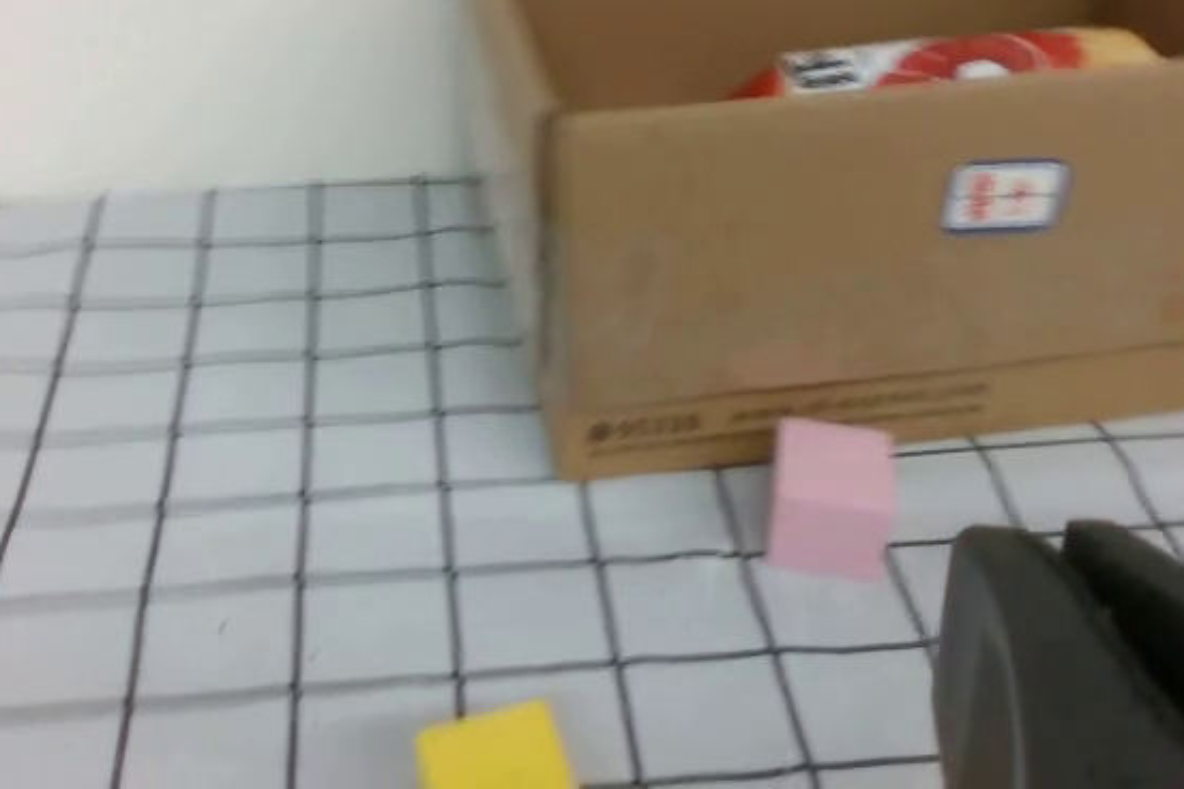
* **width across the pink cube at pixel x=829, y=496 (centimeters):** 3.8
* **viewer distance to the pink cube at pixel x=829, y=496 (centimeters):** 40.6
